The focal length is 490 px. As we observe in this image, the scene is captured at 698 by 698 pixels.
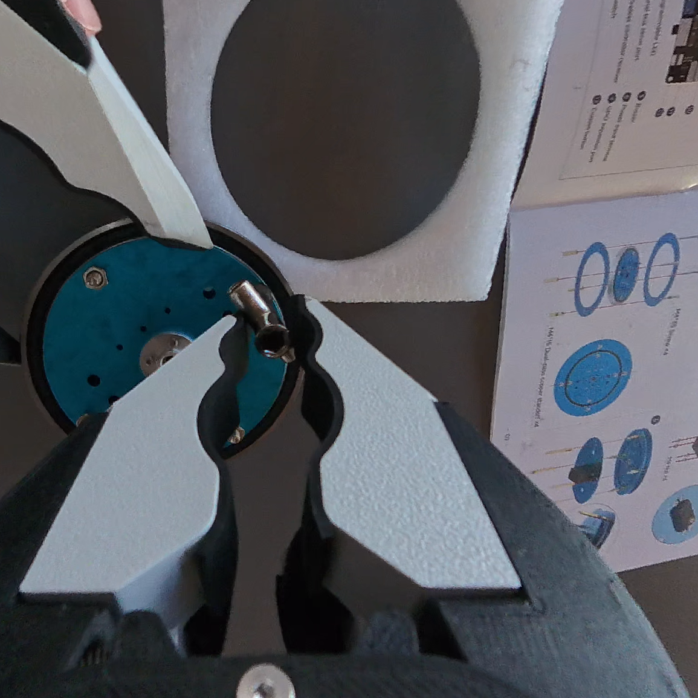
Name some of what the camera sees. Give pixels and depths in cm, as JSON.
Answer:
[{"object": "small metal socket wrench", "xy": [260, 316], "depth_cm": 12.6}]

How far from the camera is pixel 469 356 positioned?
226mm

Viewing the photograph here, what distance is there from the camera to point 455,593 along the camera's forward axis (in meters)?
0.07

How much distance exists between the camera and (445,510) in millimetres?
78

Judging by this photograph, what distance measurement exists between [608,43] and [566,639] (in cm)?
19.1

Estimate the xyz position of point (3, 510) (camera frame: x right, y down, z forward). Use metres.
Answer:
(-0.053, 0.025, 0.067)

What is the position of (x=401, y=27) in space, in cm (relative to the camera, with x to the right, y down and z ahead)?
(1.5, -10.7, 16.9)

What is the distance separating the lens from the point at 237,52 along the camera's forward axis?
0.509 ft

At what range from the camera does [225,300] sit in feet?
0.51

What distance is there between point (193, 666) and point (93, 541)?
2.6 centimetres

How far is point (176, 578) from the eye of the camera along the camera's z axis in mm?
65

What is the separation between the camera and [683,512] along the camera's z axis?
12.04 inches

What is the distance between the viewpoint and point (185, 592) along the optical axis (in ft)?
0.22
